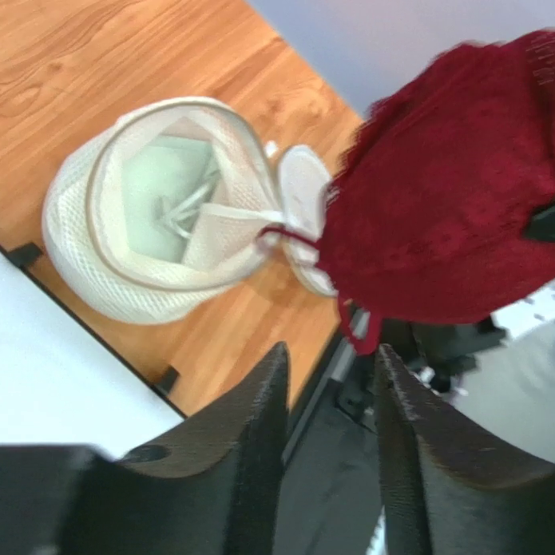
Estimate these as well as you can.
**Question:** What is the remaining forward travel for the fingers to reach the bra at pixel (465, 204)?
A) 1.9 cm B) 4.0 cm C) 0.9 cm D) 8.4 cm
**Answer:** D) 8.4 cm

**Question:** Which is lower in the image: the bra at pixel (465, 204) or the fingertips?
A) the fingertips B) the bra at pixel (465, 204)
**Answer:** A) the fingertips

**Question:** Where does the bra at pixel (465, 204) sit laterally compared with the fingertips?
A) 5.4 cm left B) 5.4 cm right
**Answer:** B) 5.4 cm right

